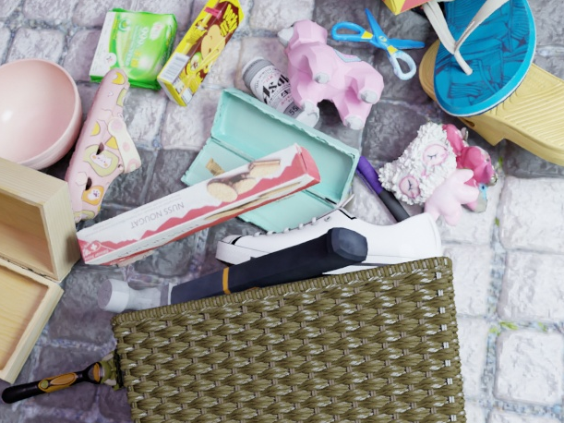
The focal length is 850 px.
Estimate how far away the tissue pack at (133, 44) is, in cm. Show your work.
Opposite edges: (97, 42), (171, 52)
Real size across the view ≈ 9.7 cm
Size in the image = √((171 − 97)² + (52 − 42)²) = 75 px
Distance = focal length × real size ÷ size in the image = 850 × 9.7 ÷ 75 = 109.9 cm
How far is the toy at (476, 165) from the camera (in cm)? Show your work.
Opposite edges: (453, 124), (478, 212)
Real size across the view ≈ 10.1 cm
Size in the image = √((478 − 453)² + (212 − 124)²) = 91 px
Distance = focal length × real size ÷ size in the image = 850 × 10.1 ÷ 91 = 94.3 cm
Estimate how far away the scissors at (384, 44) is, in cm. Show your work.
Opposite edges: (335, 24), (416, 72)
Real size across the view ≈ 11.2 cm
Size in the image = √((416 − 335)² + (72 − 24)²) = 94 px
Distance = focal length × real size ÷ size in the image = 850 × 11.2 ÷ 94 = 101.3 cm
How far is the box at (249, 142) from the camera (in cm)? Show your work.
Opposite edges: (210, 132), (346, 201)
Real size across the view ≈ 17.9 cm
Size in the image = √((346 − 210)² + (201 − 132)²) = 153 px
Distance = focal length × real size ÷ size in the image = 850 × 17.9 ÷ 153 = 99.4 cm
